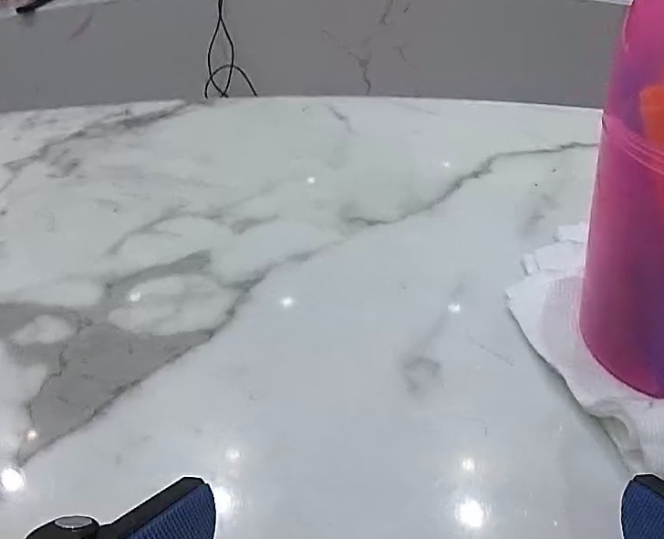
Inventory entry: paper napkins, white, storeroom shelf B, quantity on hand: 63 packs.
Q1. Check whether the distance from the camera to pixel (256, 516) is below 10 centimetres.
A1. no

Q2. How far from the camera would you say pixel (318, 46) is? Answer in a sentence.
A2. Pixel (318, 46) has a depth from the camera of 139.4 centimetres.

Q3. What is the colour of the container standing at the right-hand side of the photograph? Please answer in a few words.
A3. Bright translucent pink.

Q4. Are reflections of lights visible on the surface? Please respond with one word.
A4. Yes

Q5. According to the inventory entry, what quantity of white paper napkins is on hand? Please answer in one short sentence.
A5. The quantity on hand is 63 packs.

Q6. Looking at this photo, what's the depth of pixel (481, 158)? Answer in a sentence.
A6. The camera sees pixel (481, 158) at a depth of 38.3 centimetres.

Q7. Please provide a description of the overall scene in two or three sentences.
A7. The photograph shows a glossy white surface with grey marble-like veining, on which several lights are reflected. A pink container stands at the right beside some white, tissue-like material, and a thin dark cord is visible against a grey background at the top. Two dark blue and black gripper fingers appear at the lower edge.

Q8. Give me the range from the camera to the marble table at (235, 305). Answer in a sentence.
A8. The marble table at (235, 305) is at a depth of 27.5 centimetres.

